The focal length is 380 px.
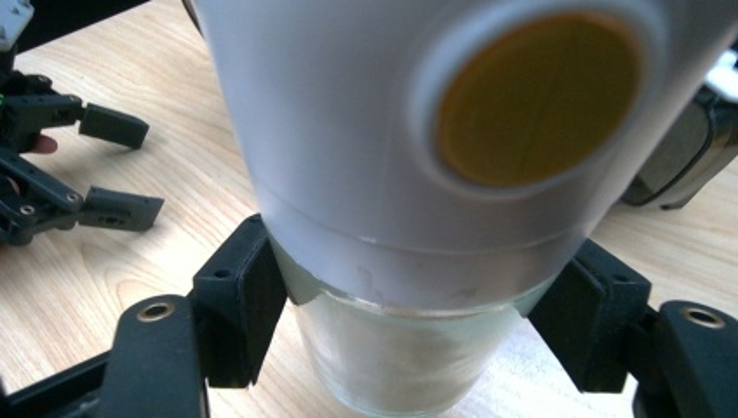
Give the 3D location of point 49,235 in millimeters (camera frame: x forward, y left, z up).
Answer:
(204, 173, -15)

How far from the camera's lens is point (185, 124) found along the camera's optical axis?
0.27 m

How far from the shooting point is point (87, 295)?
0.18 meters

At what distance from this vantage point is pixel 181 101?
28.7cm

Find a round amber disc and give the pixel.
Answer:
(536, 98)

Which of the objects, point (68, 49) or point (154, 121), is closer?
point (154, 121)

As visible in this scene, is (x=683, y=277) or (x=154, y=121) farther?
(x=154, y=121)

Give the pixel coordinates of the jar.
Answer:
[409, 209]

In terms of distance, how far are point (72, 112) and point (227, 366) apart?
0.756ft

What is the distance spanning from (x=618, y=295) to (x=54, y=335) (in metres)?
0.21

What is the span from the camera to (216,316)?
6.6 centimetres

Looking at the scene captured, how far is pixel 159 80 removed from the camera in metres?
0.31

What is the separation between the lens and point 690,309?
5.9cm

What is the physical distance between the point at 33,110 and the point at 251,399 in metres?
0.19

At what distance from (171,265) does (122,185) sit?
0.260 ft

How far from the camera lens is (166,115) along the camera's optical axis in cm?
27.6

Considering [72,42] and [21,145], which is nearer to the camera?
[21,145]

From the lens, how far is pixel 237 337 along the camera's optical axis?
0.219 ft

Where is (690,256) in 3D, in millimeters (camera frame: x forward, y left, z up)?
(173, -148, -22)
